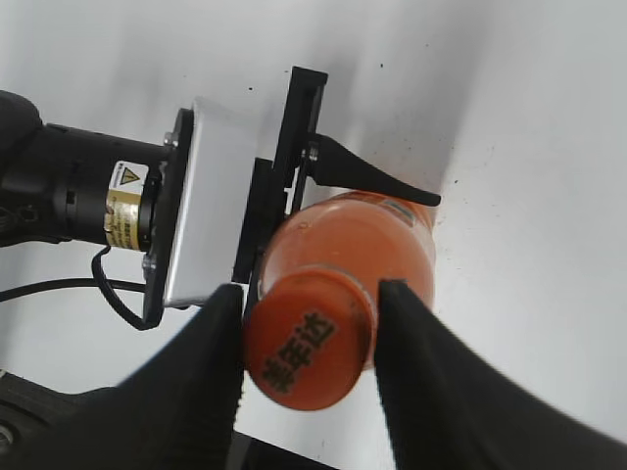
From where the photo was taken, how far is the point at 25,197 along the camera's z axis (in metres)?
0.221

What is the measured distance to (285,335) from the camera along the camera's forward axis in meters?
0.109

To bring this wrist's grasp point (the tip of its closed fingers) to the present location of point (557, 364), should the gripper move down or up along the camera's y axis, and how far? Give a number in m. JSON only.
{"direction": "down", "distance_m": 0.072}

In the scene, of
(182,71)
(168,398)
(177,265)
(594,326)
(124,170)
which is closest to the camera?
(168,398)

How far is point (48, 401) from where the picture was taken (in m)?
0.433

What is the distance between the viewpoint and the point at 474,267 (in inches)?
12.85

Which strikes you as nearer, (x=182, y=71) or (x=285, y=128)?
(x=285, y=128)

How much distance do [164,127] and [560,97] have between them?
280 mm

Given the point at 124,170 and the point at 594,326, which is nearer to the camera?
the point at 124,170

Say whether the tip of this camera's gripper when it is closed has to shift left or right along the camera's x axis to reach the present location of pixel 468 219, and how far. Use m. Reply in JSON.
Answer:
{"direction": "right", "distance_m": 0.104}

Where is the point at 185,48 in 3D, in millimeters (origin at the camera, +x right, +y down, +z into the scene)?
(-98, -128, 363)

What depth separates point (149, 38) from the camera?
0.370m

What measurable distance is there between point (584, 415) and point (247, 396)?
0.239 m

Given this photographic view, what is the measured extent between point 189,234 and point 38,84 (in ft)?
1.045

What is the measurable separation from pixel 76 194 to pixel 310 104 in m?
0.119

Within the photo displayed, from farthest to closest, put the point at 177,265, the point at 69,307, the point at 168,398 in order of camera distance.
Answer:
the point at 69,307
the point at 177,265
the point at 168,398

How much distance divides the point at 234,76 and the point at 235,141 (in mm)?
210

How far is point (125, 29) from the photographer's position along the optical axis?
1.226ft

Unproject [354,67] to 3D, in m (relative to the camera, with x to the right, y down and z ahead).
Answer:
(0.027, -0.105, 0.334)

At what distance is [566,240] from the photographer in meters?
0.310

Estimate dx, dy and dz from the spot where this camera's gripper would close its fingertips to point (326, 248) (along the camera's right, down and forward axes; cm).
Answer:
(0.4, -1.7, 2.0)

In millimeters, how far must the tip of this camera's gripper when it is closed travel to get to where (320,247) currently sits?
27

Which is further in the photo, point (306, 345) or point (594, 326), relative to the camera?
point (594, 326)

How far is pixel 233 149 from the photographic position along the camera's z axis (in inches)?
6.49

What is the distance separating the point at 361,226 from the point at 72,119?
1.092 feet

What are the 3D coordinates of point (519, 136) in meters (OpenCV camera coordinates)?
(0.131, -0.052, 0.311)

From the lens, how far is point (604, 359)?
31.3 centimetres
